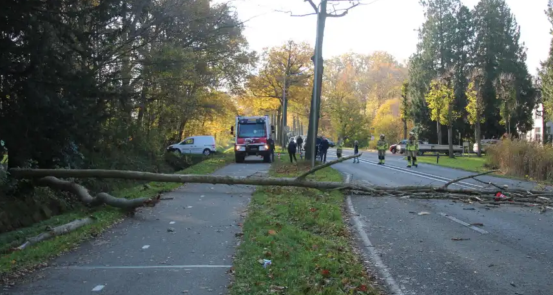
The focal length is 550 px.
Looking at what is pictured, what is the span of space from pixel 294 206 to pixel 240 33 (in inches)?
714

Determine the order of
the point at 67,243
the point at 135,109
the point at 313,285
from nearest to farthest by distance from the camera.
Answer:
the point at 313,285 < the point at 67,243 < the point at 135,109

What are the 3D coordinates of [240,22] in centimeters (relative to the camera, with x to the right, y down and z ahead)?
(-158, -543, 2372)

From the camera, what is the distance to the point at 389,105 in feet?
253

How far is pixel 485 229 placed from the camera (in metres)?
10.7

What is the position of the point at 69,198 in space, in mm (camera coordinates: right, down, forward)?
(-5423, 1342, 14558)

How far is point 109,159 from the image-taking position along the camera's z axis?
64.2 feet

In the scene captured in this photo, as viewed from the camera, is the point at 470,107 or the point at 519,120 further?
the point at 519,120

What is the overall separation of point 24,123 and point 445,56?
5827cm

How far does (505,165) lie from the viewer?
87.5ft

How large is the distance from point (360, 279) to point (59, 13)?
7953mm

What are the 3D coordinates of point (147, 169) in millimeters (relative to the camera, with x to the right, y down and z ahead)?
(-5574, 927, 23799)

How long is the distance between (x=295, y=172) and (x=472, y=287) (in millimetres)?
17282

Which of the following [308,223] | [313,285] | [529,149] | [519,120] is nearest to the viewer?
[313,285]

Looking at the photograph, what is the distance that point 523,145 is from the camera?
2588 centimetres

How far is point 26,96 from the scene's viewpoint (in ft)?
33.5

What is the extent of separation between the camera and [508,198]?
508 inches

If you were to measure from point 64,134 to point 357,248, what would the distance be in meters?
7.01

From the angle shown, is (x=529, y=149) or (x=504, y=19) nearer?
(x=529, y=149)

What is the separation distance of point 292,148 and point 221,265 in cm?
2489

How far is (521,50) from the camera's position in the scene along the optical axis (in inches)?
2547

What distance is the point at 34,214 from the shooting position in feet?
40.7

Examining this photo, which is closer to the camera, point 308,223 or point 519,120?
point 308,223
